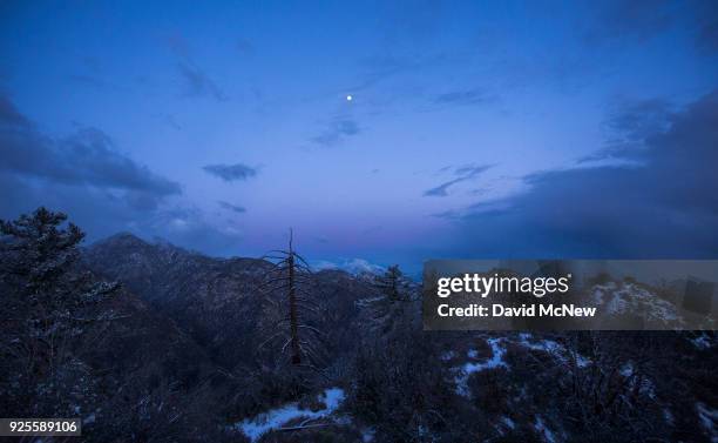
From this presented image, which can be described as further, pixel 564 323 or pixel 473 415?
pixel 564 323

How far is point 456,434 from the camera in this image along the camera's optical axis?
733cm

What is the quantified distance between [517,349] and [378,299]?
578 inches

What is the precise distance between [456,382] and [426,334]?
355cm

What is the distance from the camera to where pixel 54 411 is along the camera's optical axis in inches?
180

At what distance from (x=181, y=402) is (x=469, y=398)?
10.0 metres

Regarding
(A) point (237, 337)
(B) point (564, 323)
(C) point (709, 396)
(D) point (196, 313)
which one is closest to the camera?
(C) point (709, 396)

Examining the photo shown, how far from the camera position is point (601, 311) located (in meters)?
19.1

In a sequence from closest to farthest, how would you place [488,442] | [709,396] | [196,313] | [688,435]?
[488,442] → [688,435] → [709,396] → [196,313]

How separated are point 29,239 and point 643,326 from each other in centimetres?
3698

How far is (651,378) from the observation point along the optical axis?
32.8ft

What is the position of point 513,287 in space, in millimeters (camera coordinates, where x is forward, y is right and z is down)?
(23953, 12691, 5405)

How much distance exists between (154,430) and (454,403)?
8.22 meters

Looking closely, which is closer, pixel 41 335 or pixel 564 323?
pixel 41 335

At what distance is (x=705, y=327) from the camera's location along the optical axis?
64.8 feet

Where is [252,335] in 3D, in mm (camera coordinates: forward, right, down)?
(61438, -22403, 24012)

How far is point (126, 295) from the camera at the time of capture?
57875mm

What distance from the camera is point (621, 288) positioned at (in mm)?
25641

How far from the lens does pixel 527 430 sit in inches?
384

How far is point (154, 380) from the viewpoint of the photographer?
7723 millimetres

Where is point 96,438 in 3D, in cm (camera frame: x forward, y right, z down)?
(456, -411, 340)

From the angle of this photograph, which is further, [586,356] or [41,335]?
[586,356]

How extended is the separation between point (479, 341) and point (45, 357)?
17344 millimetres
